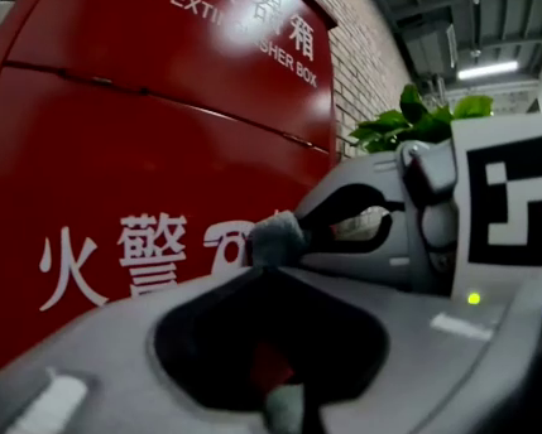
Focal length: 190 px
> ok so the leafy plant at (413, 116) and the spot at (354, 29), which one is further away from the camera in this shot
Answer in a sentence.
In terms of distance to the camera, between the leafy plant at (413, 116) and the spot at (354, 29) the larger belongs to the spot at (354, 29).
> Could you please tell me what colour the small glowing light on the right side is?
The small glowing light is yellow-green.
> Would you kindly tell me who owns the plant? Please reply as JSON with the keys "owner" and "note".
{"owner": null, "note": "The photo does not show who owns the plant, so I can't tell."}
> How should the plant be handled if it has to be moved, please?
Please support it from its base and avoid pulling on or crushing the leaves.
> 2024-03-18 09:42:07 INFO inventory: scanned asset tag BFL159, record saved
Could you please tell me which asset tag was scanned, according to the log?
Asset tag BFL159.
